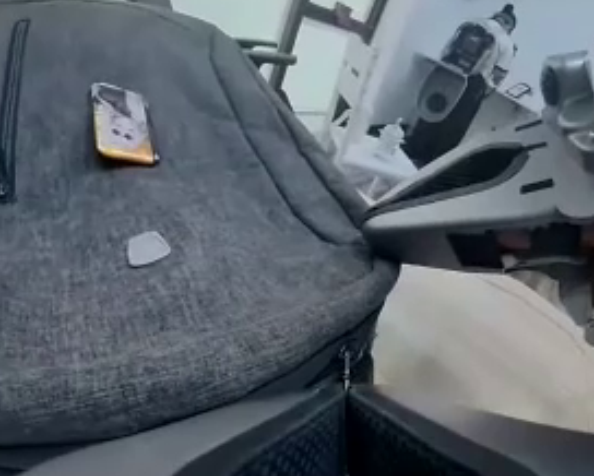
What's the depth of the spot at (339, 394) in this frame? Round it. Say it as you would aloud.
Ten centimetres.
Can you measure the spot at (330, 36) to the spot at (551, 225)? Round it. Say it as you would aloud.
Two hundred fifty-six centimetres.
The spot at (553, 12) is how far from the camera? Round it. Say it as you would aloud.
One hundred ninety-seven centimetres.
